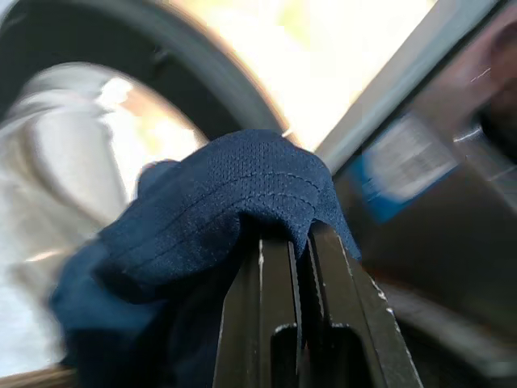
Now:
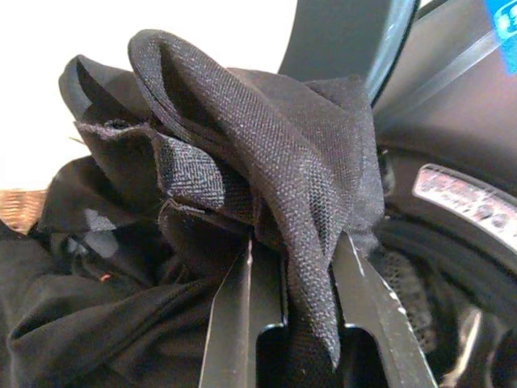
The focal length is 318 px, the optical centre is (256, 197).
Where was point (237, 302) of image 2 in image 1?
on the gripper
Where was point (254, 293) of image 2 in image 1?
on the gripper
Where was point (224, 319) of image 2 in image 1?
on the gripper
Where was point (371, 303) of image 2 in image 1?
on the gripper
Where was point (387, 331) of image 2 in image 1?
on the gripper
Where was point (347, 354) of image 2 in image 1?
on the gripper
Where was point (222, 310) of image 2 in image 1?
on the gripper
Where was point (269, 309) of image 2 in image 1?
on the gripper
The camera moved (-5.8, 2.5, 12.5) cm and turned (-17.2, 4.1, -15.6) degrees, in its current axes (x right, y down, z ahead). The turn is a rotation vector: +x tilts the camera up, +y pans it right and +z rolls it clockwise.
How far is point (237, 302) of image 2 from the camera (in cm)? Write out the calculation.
In image 1: it moves with the camera, so can't triangulate
Estimated depth ≈ 7.8 cm
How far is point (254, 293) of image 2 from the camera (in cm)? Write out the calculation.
In image 1: it moves with the camera, so can't triangulate
Estimated depth ≈ 8.0 cm
